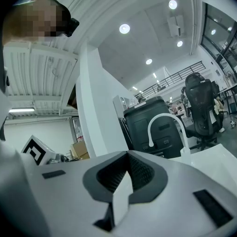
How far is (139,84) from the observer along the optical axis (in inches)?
217.44

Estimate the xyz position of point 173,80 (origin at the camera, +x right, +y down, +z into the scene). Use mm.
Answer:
(4039, -2896, 3883)

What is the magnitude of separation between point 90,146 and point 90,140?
11.9 cm

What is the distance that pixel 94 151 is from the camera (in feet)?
4.221

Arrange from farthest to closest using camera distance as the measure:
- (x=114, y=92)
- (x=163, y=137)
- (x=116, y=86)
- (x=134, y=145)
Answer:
(x=116, y=86), (x=114, y=92), (x=134, y=145), (x=163, y=137)

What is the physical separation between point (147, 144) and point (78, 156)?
1.311 metres

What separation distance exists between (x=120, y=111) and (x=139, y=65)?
14.732 feet

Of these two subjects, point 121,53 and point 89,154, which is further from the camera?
point 121,53

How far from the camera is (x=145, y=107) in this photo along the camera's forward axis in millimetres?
704

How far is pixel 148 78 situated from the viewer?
16.801ft

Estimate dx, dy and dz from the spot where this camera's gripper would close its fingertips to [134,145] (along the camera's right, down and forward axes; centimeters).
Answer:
(17.4, 26.8, 68.1)

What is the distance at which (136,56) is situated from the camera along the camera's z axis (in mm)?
3573

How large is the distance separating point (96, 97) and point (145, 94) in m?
5.483

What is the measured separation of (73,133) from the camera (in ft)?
7.080

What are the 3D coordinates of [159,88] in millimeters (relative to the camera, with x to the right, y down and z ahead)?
(3194, -2356, 4619)

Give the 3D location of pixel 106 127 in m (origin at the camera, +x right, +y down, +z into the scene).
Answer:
(-0.098, 0.075, 0.577)

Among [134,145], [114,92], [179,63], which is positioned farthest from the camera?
[179,63]

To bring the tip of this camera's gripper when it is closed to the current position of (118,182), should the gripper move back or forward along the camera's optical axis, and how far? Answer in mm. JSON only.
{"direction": "back", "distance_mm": 31}

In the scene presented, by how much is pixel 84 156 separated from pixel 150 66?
21.125ft

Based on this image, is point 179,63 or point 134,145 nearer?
point 134,145

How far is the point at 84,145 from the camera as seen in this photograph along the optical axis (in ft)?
4.543

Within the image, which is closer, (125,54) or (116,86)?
(116,86)

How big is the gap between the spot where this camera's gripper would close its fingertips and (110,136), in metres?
0.476

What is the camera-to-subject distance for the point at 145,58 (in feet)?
12.008

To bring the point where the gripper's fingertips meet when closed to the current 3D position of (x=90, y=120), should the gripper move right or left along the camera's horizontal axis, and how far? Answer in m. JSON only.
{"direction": "left", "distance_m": 0.265}

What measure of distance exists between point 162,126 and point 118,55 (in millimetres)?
4888

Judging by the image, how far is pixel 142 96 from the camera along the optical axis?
5.299 metres
